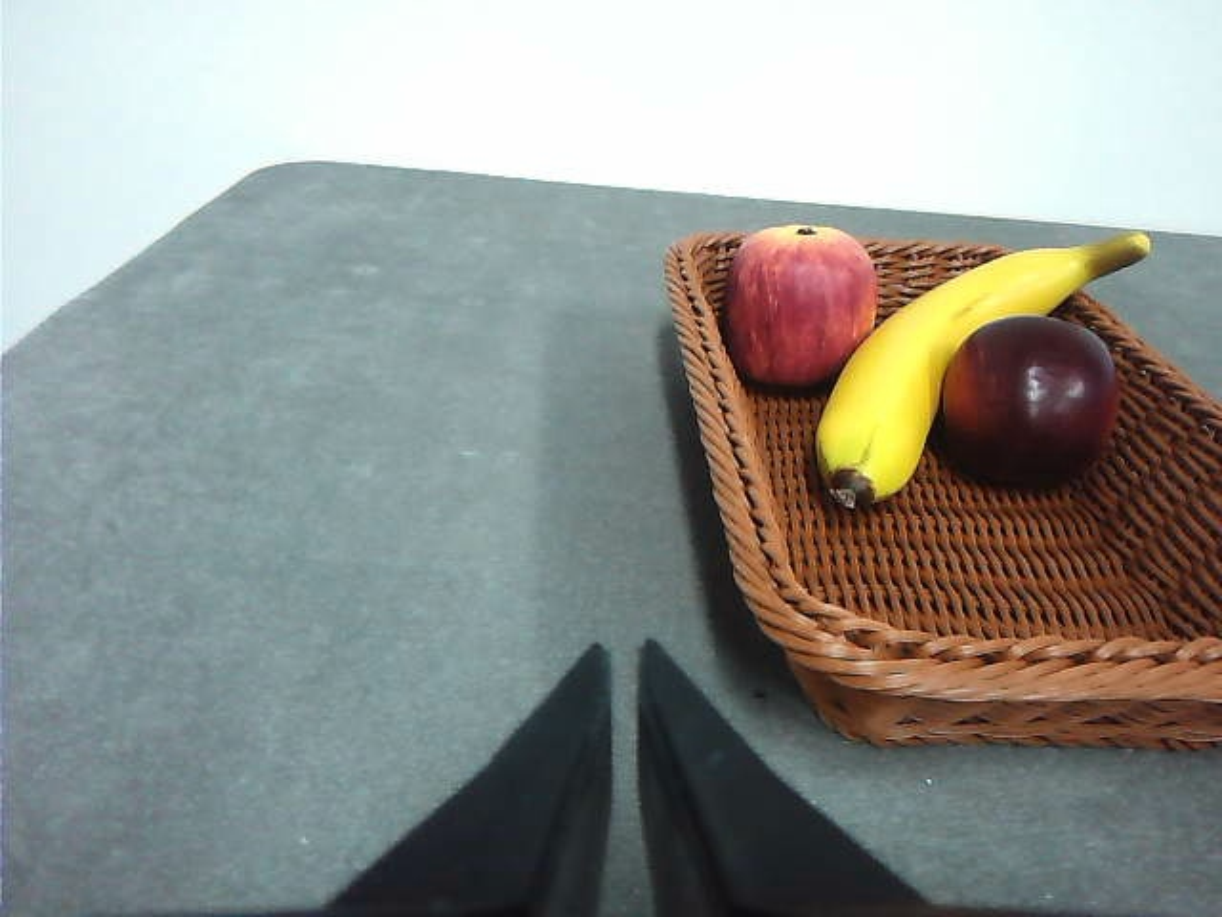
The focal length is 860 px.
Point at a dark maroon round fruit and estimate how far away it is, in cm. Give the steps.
Pixel: (1032, 396)
Endpoints: (1020, 485), (1039, 318)
Size in pixels = sqrt((1039 - 1020)**2 + (485 - 318)**2) = 168 px
Real size ~ 6.5 cm
Distance from the camera = focal length * real size / size in pixels = 860 * 6.5 / 168 = 33.3 cm
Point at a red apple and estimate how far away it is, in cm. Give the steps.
Pixel: (800, 304)
Endpoints: (800, 226), (800, 386)
Size in pixels = 386 - 226 = 160 px
Real size ~ 7.2 cm
Distance from the camera = focal length * real size / size in pixels = 860 * 7.2 / 160 = 38.7 cm
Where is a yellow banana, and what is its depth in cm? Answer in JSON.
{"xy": [936, 352], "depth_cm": 36.2}
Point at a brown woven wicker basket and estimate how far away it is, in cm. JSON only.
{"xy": [993, 652], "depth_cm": 20.6}
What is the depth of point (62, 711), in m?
0.242
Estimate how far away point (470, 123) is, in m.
0.673
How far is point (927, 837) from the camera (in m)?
0.231
